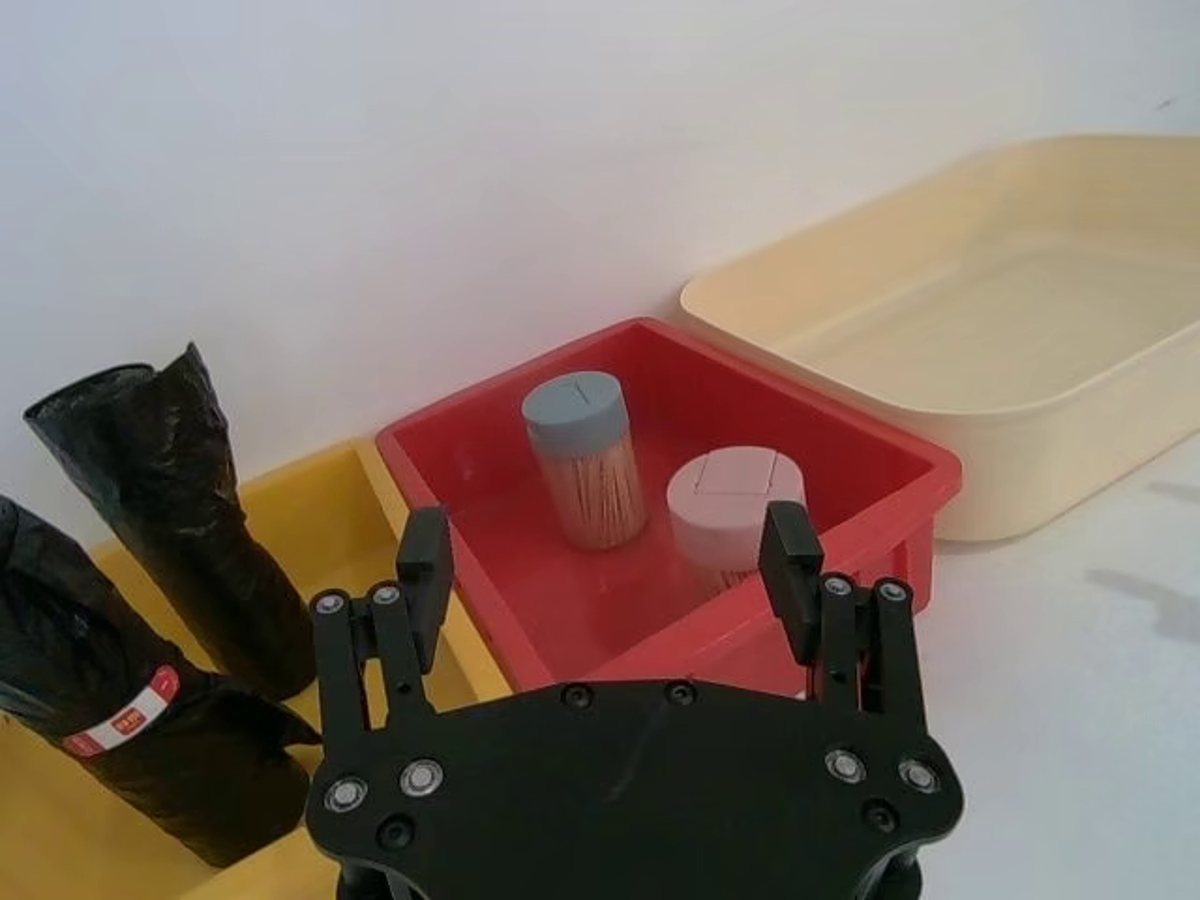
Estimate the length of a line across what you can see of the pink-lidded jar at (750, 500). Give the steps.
Real span ≈ 6.0 cm
Edges: (677, 543), (800, 472)
Apparent span = sqrt((800 - 677)^2 + (543 - 472)^2) = 142 px
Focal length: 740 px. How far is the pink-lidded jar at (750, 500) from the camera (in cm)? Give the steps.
Depth = focal length * real span / apparent span = 740 * 6.0 / 142 = 31.3 cm
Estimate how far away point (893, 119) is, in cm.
56.0
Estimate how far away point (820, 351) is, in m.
0.55
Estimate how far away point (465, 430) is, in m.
0.43
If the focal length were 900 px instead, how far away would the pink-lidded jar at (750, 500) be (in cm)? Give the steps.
Depth = focal length * real span / apparent span = 900 * 6.0 / 142 = 38.0 cm
